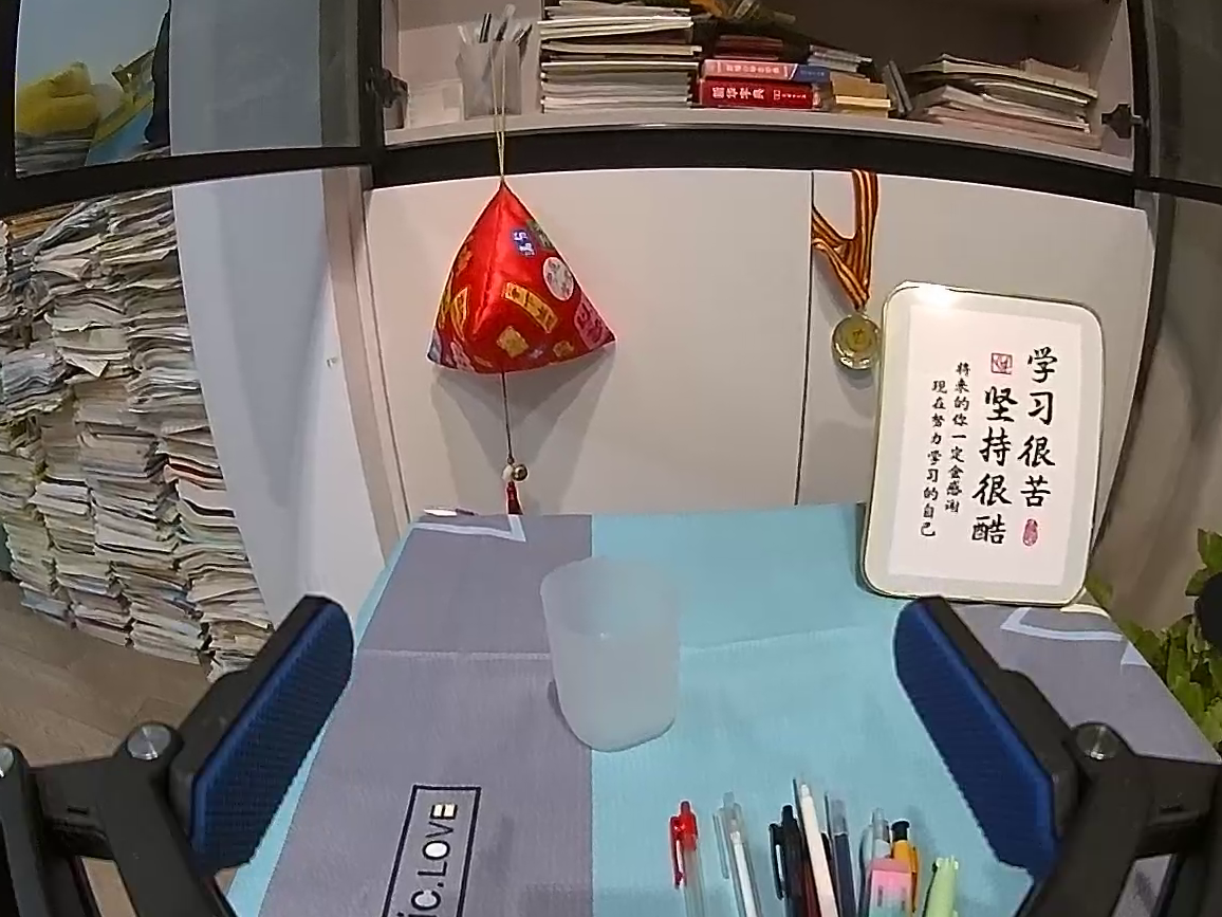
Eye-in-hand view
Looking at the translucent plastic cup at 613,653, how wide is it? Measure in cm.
7.0 cm.
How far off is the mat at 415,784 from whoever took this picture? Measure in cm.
30.9 cm.
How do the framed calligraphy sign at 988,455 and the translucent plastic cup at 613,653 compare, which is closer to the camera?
The translucent plastic cup.
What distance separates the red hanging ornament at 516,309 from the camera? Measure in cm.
60.0 cm.
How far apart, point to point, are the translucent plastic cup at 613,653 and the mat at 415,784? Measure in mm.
143 mm.
